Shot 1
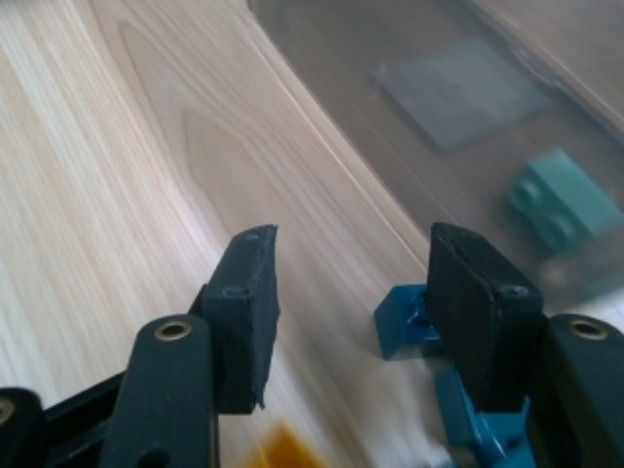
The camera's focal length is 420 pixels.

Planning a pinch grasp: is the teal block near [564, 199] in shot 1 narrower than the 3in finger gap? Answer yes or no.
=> Yes.
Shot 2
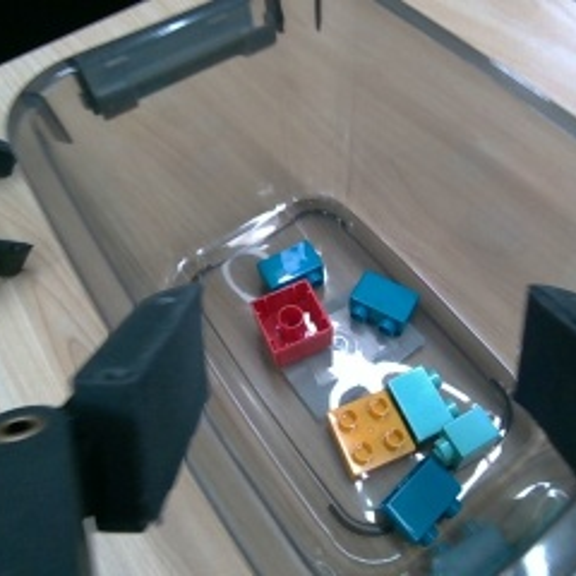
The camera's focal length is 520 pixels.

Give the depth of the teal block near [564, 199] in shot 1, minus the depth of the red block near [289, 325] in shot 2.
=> -5in.
